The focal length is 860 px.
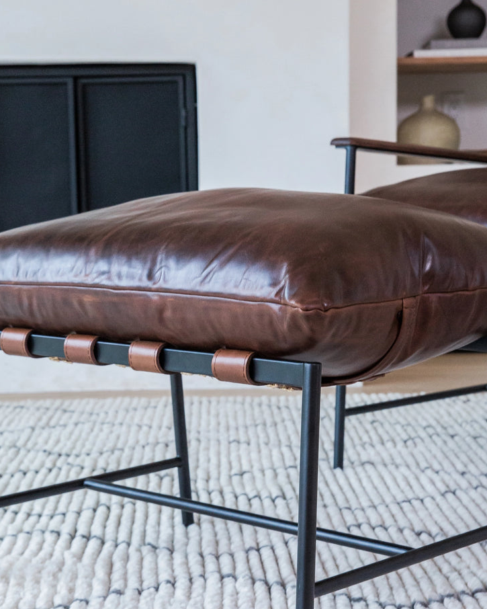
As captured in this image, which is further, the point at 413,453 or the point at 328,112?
the point at 328,112

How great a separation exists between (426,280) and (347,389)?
1570mm

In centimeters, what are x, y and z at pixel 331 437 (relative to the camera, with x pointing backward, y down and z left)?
(-182, 28, -19)

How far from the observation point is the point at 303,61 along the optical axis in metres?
2.50

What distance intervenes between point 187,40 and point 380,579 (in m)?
1.83

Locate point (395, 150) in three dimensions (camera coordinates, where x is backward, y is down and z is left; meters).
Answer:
(-1.50, -0.27, -0.27)

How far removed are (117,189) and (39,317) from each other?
173cm

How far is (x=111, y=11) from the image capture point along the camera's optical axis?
8.16 ft

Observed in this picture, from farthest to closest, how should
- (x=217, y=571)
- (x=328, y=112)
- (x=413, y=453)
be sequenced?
(x=328, y=112), (x=413, y=453), (x=217, y=571)

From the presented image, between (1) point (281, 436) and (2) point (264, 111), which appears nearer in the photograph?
(1) point (281, 436)

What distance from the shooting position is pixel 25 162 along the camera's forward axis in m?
2.60

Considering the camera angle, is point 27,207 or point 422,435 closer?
point 422,435

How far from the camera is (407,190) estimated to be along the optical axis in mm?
1474

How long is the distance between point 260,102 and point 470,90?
1081 mm

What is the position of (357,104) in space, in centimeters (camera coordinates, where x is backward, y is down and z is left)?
(-273, -63, -36)

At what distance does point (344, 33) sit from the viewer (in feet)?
8.20

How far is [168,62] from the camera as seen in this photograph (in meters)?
2.55

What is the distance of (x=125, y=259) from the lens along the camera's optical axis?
33.5 inches

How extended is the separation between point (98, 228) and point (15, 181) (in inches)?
70.6

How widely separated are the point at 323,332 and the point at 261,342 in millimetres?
65

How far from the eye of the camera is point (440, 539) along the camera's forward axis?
1219mm

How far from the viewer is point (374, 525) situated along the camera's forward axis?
1.28 m

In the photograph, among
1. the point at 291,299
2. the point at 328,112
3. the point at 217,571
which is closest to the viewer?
the point at 291,299
